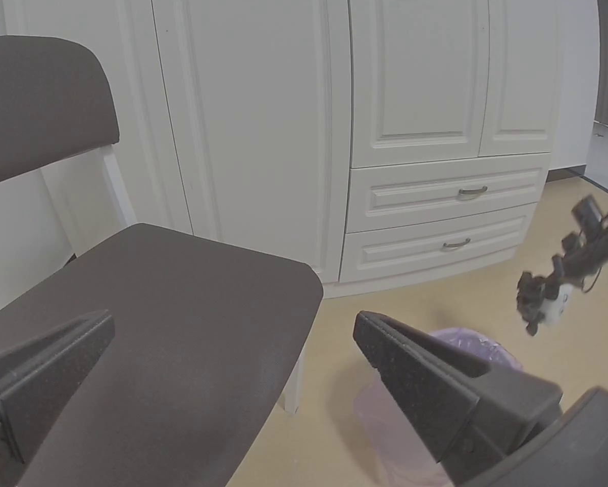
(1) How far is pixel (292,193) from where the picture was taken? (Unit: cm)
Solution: 63.0
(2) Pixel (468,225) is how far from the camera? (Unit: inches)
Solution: 32.5
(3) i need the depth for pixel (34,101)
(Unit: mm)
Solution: 201
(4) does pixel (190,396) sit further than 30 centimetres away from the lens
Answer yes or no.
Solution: No
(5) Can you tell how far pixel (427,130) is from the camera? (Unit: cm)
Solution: 60.7
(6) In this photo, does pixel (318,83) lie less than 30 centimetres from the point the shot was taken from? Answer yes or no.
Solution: No
